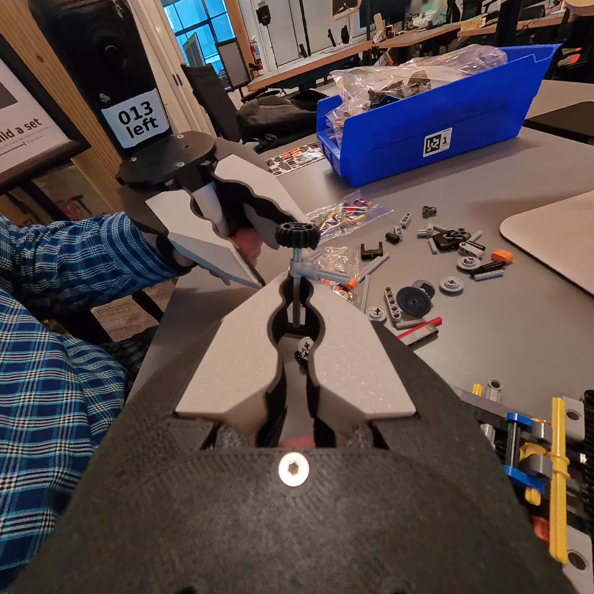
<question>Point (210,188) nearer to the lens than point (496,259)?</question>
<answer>Yes</answer>
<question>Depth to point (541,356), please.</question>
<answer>About 169 mm</answer>
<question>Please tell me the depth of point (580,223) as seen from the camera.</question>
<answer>About 234 mm</answer>
